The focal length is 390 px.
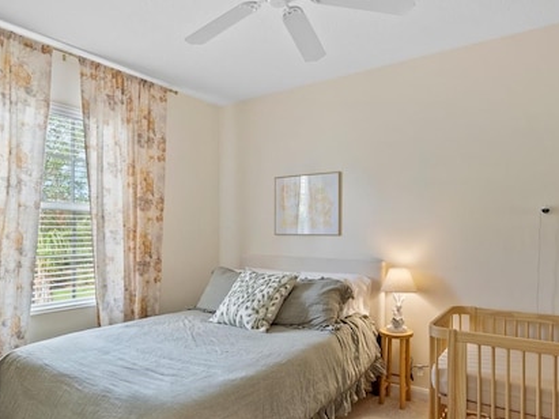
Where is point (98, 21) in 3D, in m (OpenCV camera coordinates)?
(-1.09, -1.14, 2.56)

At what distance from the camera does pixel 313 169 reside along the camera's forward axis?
3.48 m

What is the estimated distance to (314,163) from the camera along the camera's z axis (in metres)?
3.48

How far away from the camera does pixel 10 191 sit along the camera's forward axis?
8.53ft

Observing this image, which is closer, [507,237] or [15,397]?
[15,397]

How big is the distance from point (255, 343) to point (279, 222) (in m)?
1.57

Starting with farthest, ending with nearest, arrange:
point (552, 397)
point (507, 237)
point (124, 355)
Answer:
point (507, 237) > point (124, 355) > point (552, 397)

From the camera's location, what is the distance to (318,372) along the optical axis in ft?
6.93

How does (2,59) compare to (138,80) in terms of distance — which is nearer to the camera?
(2,59)

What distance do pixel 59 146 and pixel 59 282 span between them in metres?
0.99

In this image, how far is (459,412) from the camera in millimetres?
1894

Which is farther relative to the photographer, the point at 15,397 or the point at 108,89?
the point at 108,89

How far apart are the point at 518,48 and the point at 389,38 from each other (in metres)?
0.84

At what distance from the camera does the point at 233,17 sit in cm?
191

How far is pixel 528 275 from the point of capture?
7.90ft

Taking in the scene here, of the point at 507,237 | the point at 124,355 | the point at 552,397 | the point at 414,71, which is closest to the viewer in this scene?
the point at 552,397

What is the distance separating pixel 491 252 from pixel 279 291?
1461 mm

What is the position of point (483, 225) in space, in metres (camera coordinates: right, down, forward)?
(1.40, 0.11, 2.60)

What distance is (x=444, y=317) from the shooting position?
2.29 meters

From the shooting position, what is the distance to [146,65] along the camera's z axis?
3.23 metres

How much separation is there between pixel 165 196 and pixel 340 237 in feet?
5.24

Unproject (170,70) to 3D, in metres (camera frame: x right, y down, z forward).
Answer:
(-0.85, -1.10, 3.30)

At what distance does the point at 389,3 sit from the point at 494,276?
185cm
